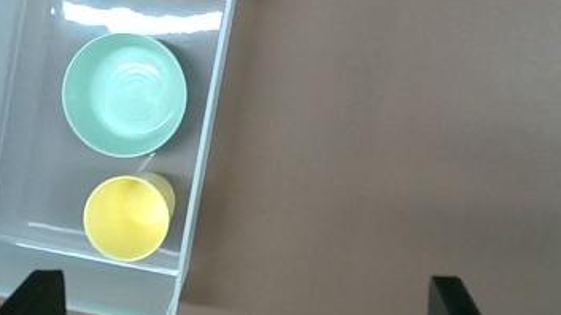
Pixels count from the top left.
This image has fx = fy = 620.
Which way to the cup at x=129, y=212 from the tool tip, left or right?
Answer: left
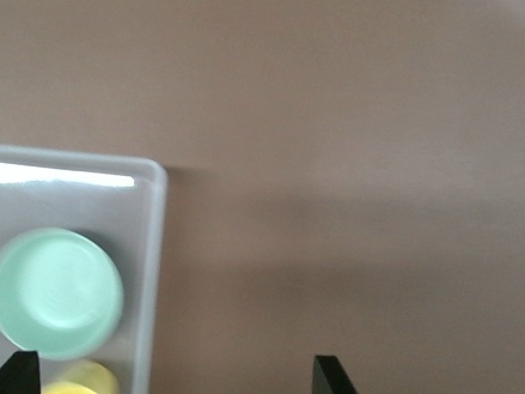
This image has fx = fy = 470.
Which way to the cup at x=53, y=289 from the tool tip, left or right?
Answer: left
